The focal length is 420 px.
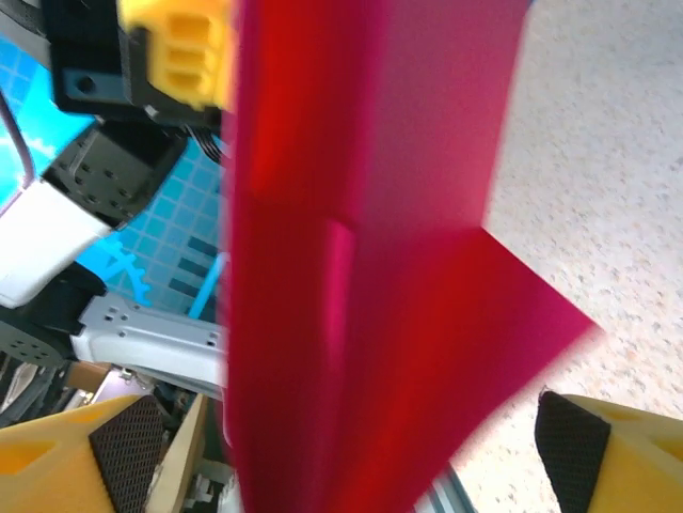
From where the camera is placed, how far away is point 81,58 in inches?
5.67

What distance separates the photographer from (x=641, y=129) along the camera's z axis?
33.8 cm

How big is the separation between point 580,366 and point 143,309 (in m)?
0.390

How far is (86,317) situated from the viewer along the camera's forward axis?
387 millimetres

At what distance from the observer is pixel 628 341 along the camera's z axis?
274 millimetres

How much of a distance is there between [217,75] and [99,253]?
26.69 inches

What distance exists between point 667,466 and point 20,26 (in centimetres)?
28.8

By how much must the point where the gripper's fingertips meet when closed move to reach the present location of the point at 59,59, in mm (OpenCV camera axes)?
(-99, -104, 49)

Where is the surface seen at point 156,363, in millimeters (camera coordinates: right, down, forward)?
(-182, 100, 404)

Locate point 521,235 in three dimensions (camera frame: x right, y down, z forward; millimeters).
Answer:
(178, -25, 417)

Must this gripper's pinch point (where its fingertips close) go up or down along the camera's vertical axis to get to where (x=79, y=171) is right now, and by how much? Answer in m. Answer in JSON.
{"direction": "up", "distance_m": 0.087}

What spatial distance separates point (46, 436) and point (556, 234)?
392 millimetres

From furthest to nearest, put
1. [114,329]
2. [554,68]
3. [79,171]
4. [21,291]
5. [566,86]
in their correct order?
[554,68] → [566,86] → [114,329] → [21,291] → [79,171]

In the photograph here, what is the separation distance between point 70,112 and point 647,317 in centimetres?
33.3

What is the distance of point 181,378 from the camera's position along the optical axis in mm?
424

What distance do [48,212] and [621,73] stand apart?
49.5 centimetres

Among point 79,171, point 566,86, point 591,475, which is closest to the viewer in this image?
point 591,475

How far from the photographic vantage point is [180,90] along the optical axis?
0.399 feet

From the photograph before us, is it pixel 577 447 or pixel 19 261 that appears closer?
pixel 577 447

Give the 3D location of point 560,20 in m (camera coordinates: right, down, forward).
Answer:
(0.278, -0.307, 0.528)

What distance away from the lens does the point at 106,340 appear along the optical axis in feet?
1.262

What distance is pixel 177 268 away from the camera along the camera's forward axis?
727 mm

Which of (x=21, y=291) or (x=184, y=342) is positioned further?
(x=184, y=342)

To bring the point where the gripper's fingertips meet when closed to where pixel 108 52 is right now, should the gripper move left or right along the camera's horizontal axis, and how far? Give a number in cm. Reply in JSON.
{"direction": "left", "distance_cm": 8.4}

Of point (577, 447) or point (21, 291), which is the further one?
point (21, 291)

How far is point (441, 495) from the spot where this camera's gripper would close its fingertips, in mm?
327

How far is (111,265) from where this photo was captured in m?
0.692
